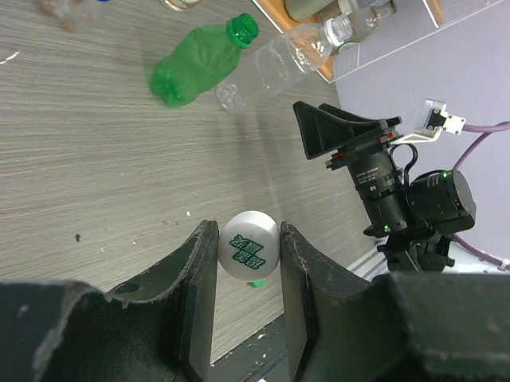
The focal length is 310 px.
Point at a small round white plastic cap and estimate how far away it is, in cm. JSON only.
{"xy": [249, 243], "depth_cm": 13.8}
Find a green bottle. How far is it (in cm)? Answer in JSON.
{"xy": [208, 55], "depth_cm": 32.8}
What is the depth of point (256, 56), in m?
0.42
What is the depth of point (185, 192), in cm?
40.6
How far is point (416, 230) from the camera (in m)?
0.40
